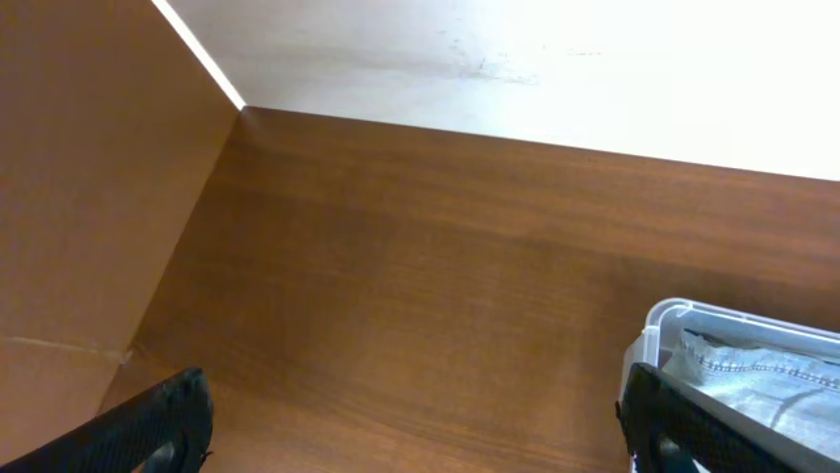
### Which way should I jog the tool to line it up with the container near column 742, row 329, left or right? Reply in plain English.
Horizontally, the container is offset from the gripper to the right.

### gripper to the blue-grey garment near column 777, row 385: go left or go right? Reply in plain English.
Horizontally, the blue-grey garment is offset from the gripper to the right.

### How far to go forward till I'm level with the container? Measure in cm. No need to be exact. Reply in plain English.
In the gripper's forward direction, the gap from the tips to the container measures 23 centimeters.

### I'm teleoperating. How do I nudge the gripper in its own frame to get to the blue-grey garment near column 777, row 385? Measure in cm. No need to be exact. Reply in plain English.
The TCP reaches the blue-grey garment near column 777, row 385 after a tool-frame translation of 32 centimeters right, 21 centimeters down and 21 centimeters forward.

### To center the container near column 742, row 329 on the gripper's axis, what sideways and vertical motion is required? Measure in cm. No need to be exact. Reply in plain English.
The in-plane displacement from the gripper axis to the container near column 742, row 329 amounts to 28 centimeters right and 17 centimeters down.

